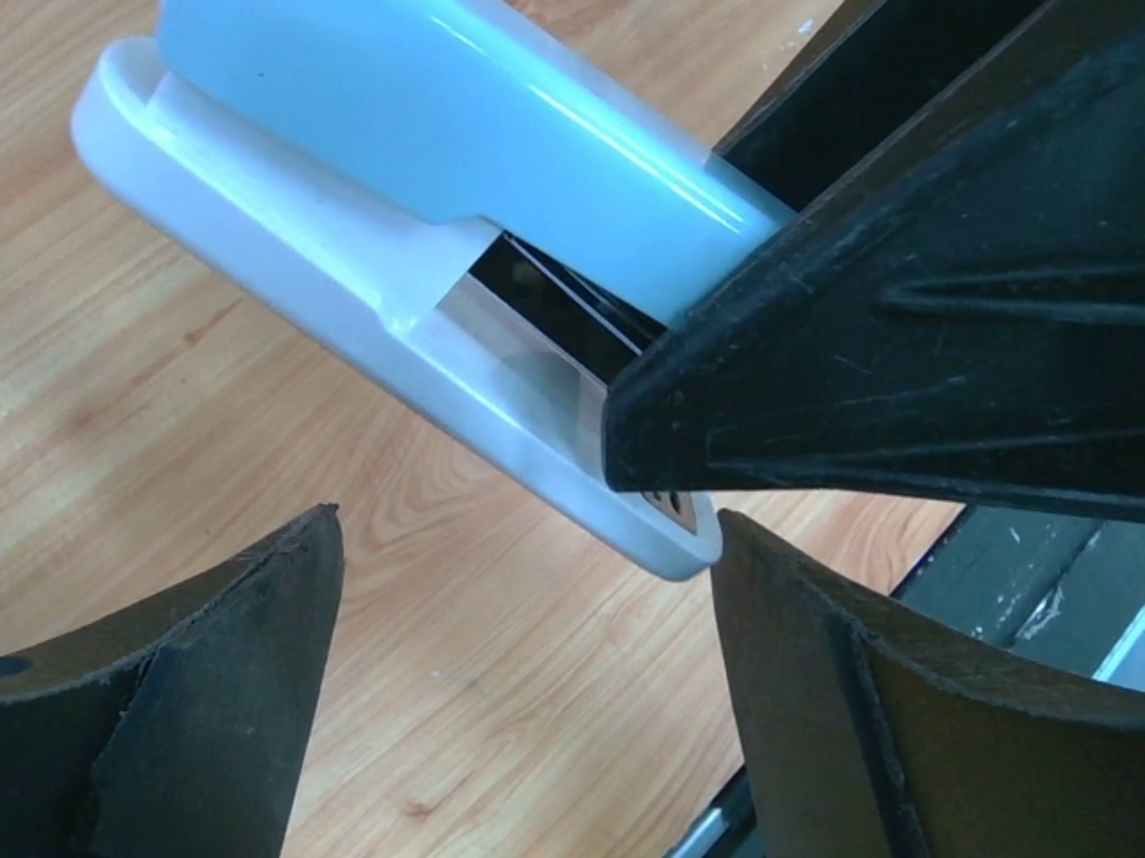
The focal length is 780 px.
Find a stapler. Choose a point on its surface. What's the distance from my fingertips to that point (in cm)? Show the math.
Where the fingertips would meet: pixel (525, 527), depth ~ 14.9 cm
Stapler: pixel (378, 151), depth ~ 8.1 cm
Forward = object depth - fingertip depth = 8.1 - 14.9 = -6.8 cm
Right of the fingertips ~ -1.5 cm
Down from the fingertips ~ -4.7 cm
Straight-line distance = sqrt(forward**2 + right**2 + down**2) = sqrt((-6.8)**2 + (-1.5)**2 + (-4.7)**2) = 8.4 cm
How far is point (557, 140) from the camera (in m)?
0.079
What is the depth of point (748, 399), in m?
0.086
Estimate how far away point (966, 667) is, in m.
0.078
